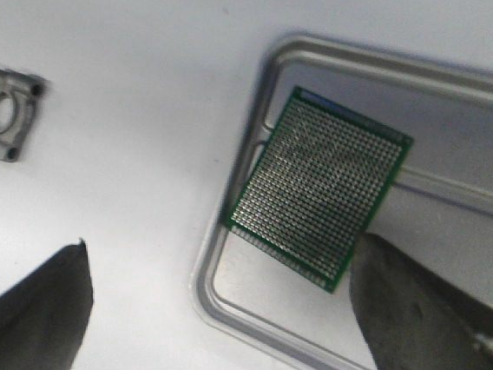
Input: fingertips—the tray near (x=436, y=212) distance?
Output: 11.3 cm.
